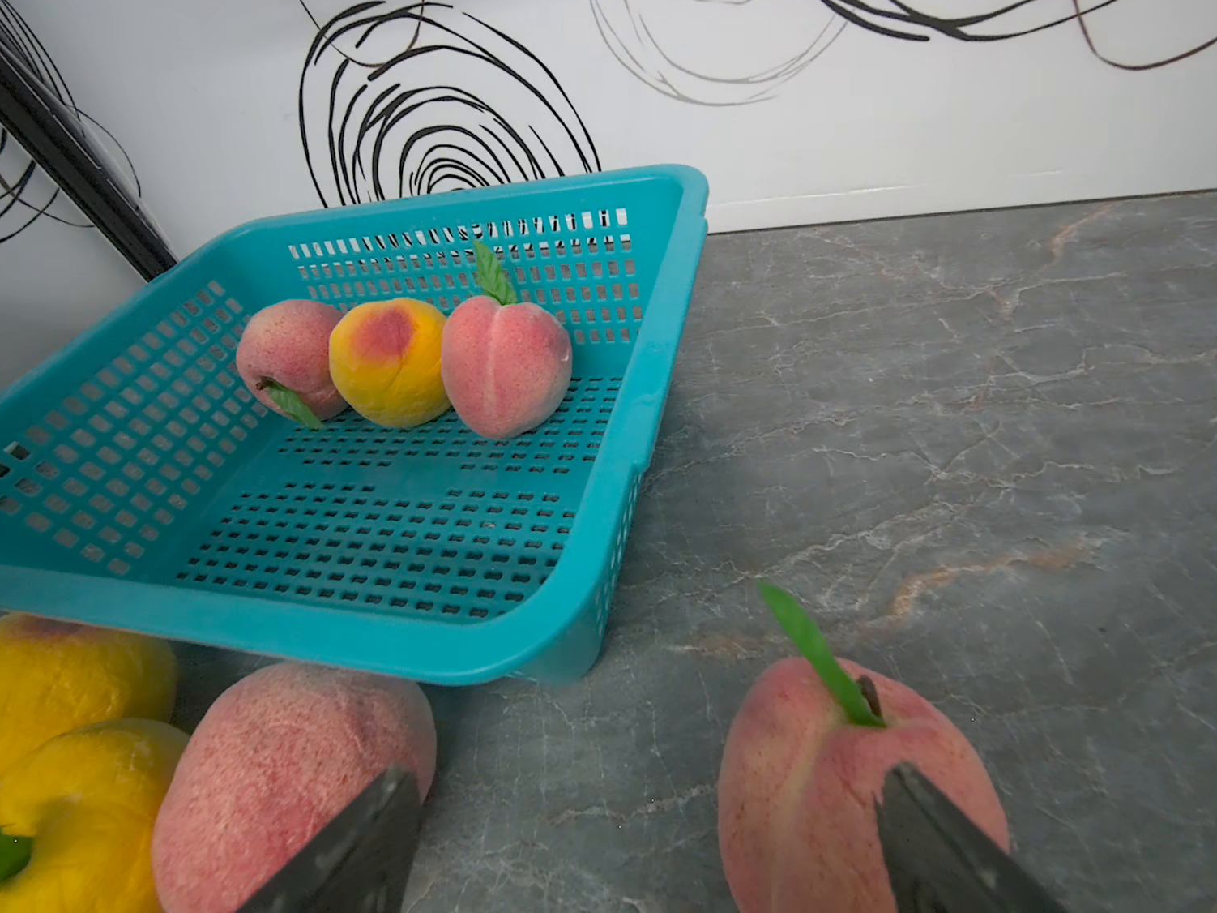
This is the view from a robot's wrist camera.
1. To keep the part of the turquoise basket seen at (124, 499) in the shot while discarding one half, right or left, which half goes?
right
2. To tow the turquoise basket seen at (124, 499) toward the nearer side edge of the picture, do you pull it left?
yes
